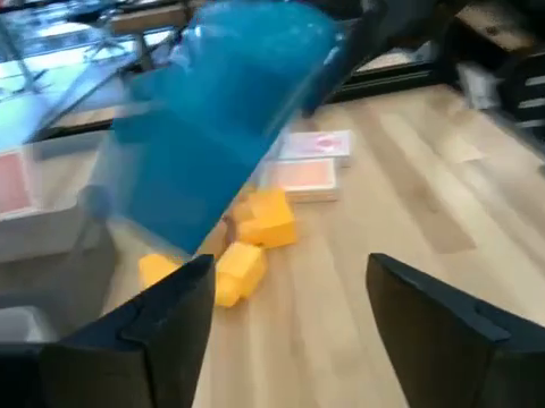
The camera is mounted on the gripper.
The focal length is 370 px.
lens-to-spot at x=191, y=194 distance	8 cm
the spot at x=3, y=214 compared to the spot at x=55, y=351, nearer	the spot at x=55, y=351
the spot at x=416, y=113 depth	57 cm
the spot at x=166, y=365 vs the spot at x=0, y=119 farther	the spot at x=0, y=119
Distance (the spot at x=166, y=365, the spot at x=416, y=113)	59 cm
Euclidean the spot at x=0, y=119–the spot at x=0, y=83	108 cm
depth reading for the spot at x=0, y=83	398 cm
